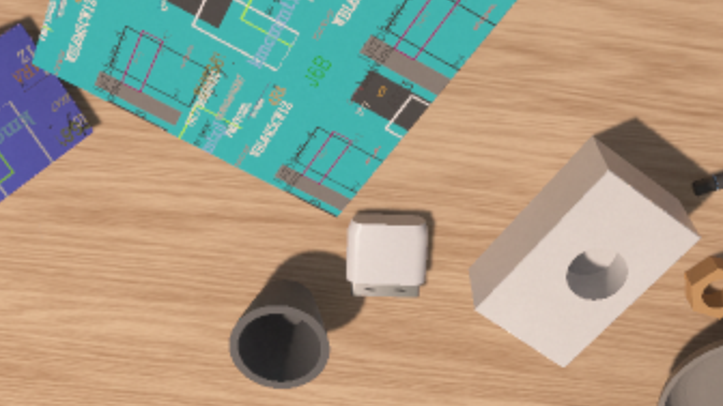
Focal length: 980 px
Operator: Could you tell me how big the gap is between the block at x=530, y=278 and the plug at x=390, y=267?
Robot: Approx. 2.2 cm.
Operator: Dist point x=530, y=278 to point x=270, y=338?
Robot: Approx. 13.9 cm.
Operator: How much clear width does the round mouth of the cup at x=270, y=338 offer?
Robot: Approx. 4.1 cm.
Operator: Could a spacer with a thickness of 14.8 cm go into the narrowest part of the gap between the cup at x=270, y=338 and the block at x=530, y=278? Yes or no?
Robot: No.
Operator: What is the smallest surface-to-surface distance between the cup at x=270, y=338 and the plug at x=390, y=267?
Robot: Approx. 1.8 cm.
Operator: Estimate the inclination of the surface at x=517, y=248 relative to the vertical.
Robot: Approx. 1°.
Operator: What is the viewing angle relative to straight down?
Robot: Approx. 26°.
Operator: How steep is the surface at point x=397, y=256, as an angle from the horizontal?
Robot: Approx. 0°.
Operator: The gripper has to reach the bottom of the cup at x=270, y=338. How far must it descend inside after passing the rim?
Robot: Approx. 3.8 cm.
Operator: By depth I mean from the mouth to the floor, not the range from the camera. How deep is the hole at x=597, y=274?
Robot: Approx. 2.3 cm.
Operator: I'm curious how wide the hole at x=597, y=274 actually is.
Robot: Approx. 2.8 cm.
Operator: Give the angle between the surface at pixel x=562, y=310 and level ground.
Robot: Approx. 0°.
